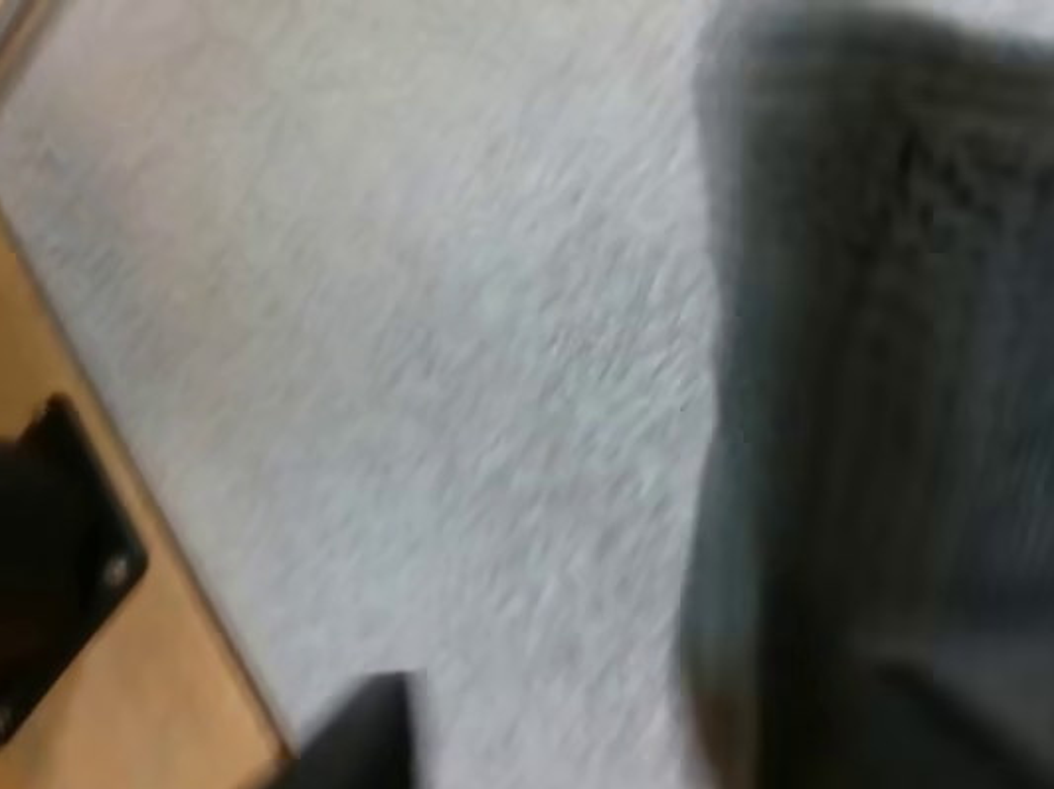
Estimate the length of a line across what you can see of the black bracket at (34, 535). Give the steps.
True size ≈ 9.1 cm
Endpoints: (34, 420), (34, 704)
Size in pixels = 704 - 420 = 284 px
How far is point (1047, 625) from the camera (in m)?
0.209
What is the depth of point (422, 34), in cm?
32.6
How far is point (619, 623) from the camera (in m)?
0.262
